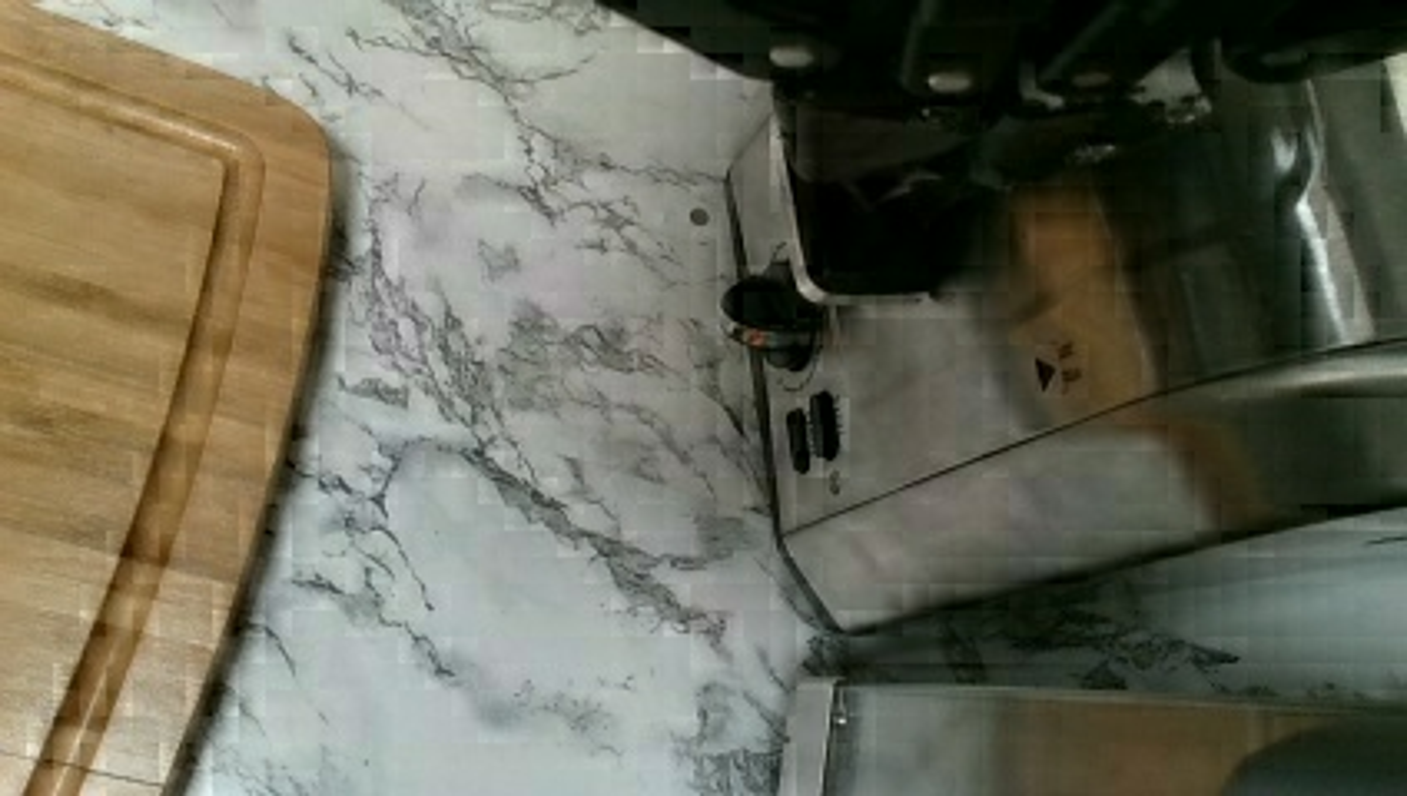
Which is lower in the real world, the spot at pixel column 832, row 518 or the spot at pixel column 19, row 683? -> The spot at pixel column 19, row 683.
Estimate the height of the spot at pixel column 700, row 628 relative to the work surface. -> 0.0 inches.
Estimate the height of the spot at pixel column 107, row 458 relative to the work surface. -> 0.7 inches.
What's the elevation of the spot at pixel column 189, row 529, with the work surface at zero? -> 0.7 inches.
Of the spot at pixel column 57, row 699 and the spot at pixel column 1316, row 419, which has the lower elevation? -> The spot at pixel column 57, row 699.
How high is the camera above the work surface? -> 10.9 inches.
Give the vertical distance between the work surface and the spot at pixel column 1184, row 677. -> 0.0 inches.
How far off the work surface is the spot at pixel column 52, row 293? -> 0.7 inches.
